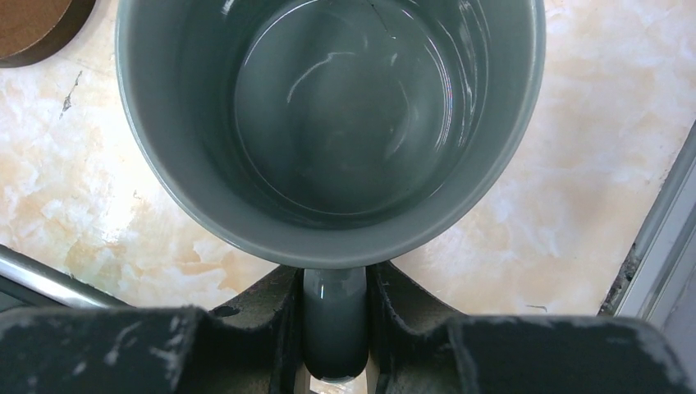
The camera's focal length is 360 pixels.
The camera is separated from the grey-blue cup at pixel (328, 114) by 16.0 centimetres.
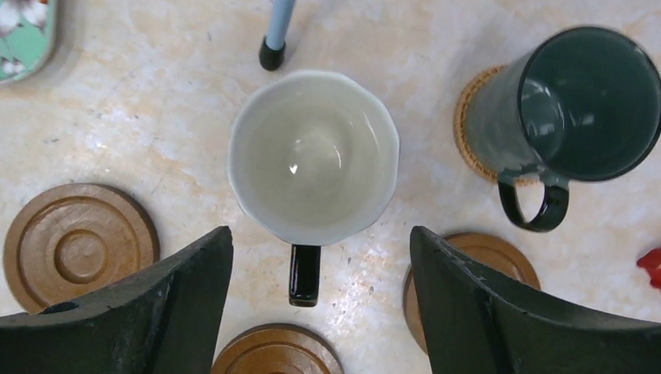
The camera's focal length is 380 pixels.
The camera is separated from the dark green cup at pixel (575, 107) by 27.8 centimetres.
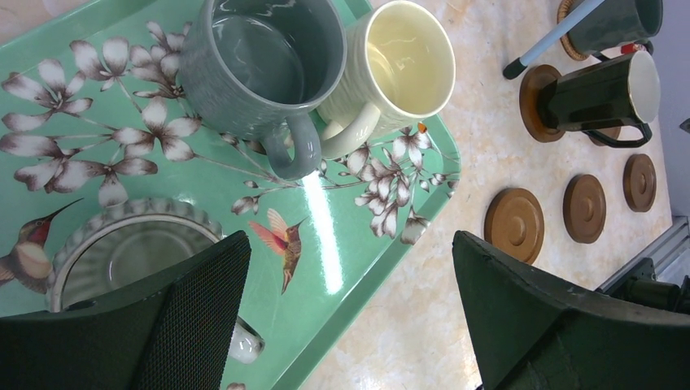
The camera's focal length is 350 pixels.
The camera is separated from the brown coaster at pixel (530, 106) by 47.5 centimetres.
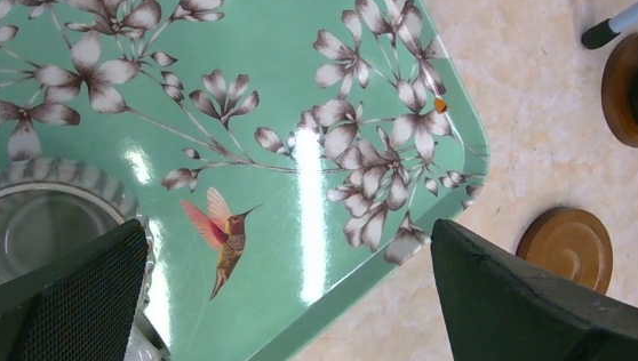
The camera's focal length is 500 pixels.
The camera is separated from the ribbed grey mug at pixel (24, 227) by 26.6 centimetres.
